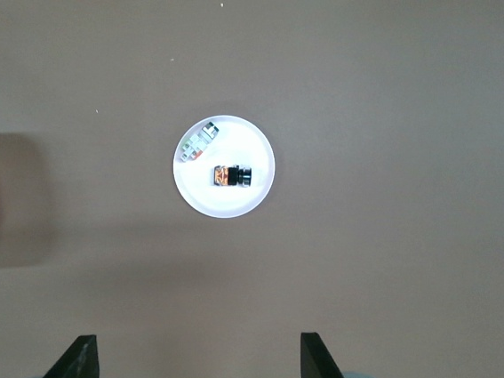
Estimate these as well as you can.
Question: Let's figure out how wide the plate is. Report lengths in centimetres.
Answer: 18.4 centimetres.

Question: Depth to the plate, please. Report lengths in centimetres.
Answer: 63.4 centimetres.

